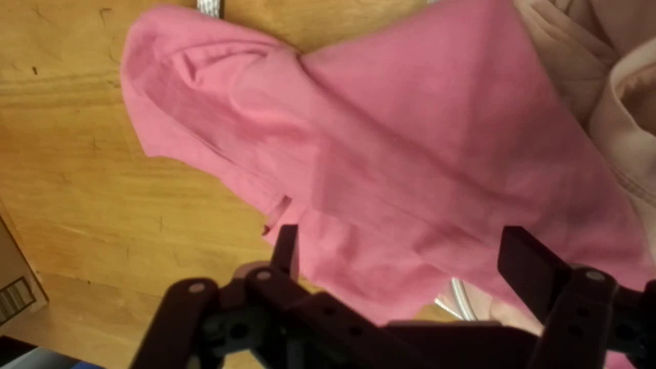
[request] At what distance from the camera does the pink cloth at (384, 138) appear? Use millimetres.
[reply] 178 millimetres
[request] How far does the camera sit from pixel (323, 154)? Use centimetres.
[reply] 19.0 centimetres
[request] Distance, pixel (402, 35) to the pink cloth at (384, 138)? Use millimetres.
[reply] 46 millimetres
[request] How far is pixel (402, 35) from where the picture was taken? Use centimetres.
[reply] 16.9 centimetres
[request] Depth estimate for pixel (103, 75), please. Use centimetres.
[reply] 29.0 centimetres
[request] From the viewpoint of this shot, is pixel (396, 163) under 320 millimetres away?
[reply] Yes
